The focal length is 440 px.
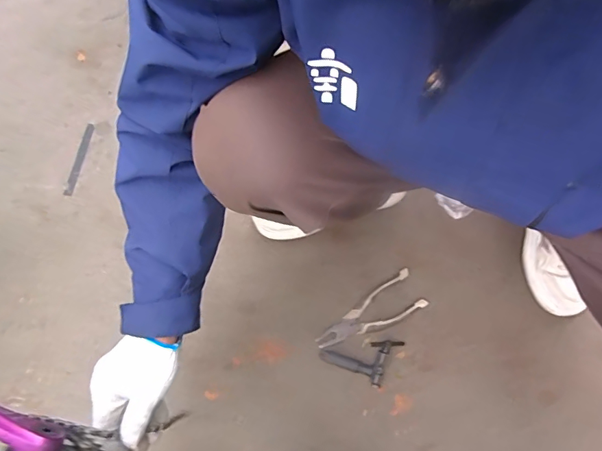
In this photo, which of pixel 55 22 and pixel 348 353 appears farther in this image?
pixel 55 22

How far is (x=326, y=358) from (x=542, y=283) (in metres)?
0.380

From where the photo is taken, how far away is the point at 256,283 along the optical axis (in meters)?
0.767

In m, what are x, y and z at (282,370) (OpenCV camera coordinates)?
(-0.031, 0.237, 0.719)

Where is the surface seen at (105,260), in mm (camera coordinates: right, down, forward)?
(-344, 62, 773)

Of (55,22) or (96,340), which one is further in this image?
(55,22)

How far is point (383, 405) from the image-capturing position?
27.36 inches

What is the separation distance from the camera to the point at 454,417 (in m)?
0.692

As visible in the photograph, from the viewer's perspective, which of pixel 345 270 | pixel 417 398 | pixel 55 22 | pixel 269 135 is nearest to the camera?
pixel 269 135

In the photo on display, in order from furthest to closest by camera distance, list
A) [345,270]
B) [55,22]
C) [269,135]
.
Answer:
[55,22]
[345,270]
[269,135]

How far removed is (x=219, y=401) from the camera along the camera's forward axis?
0.700 metres

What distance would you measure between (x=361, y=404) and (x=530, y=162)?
55.6cm

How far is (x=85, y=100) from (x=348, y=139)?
29.60 inches

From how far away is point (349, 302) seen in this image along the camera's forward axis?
0.760 m

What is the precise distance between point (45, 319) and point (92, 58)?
509 millimetres

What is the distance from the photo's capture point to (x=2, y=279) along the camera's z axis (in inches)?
30.39

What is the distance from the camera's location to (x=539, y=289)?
0.738 m

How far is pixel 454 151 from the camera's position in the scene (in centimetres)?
26.7

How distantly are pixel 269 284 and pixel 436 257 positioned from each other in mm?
295

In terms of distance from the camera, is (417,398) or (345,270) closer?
(417,398)

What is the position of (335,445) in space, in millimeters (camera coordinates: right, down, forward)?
(53, 337, 672)

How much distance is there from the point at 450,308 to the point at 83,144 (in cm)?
74.7

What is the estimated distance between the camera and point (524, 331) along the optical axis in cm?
73.7
